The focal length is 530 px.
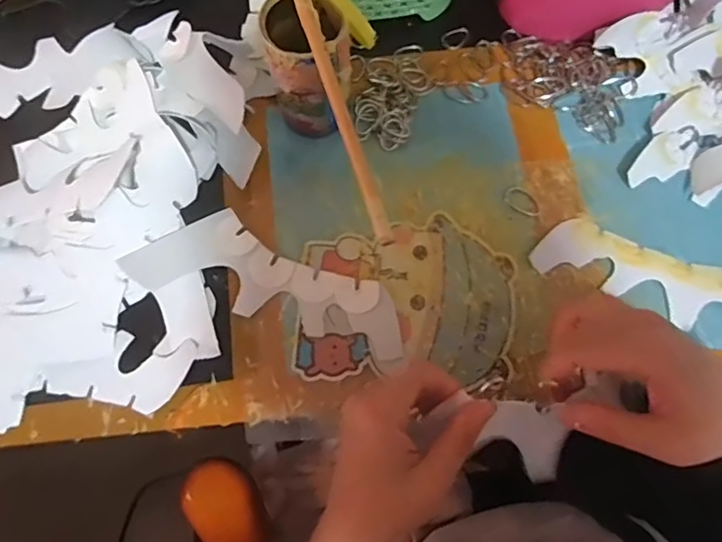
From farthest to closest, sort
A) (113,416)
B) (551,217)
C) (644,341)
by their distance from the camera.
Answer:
(551,217)
(113,416)
(644,341)

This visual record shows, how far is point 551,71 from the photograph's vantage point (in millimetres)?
495

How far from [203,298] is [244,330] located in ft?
0.139

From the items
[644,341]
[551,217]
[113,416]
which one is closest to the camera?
[644,341]

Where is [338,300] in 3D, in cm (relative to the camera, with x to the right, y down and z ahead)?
(-1.9, 2.2, 43.8)

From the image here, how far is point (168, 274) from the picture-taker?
1.425ft

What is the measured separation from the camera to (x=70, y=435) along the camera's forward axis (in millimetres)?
418

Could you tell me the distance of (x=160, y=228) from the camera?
434mm

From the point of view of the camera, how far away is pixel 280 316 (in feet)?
1.429

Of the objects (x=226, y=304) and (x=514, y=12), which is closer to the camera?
(x=226, y=304)

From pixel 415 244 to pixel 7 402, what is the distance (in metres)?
0.347

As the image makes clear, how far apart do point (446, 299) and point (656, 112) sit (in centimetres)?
26.3

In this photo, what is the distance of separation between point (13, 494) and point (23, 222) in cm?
87.7

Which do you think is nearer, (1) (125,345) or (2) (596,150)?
(1) (125,345)

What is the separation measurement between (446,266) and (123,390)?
0.278 m

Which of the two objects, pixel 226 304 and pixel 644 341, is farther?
pixel 226 304

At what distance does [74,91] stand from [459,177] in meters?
0.348

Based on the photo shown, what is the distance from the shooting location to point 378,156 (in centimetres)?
47.2

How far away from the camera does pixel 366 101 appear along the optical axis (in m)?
0.477

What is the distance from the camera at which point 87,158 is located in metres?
0.442

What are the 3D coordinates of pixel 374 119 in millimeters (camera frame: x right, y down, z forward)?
(12, -138, 474)

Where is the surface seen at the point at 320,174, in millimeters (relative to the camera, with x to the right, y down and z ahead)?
(-36, -87, 467)

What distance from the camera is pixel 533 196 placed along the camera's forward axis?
46.1 centimetres
